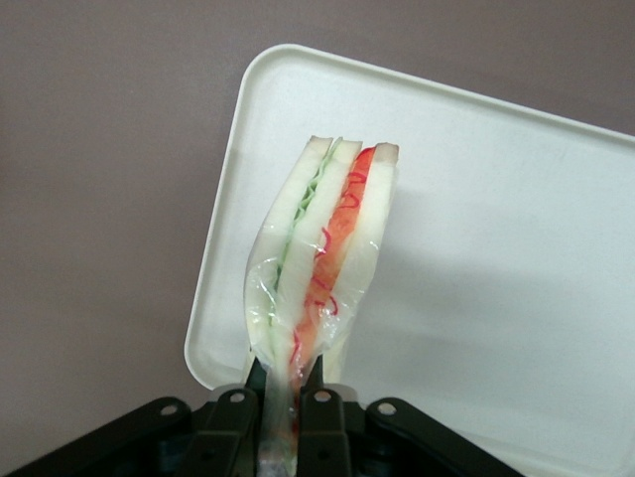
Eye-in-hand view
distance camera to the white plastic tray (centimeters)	29.5
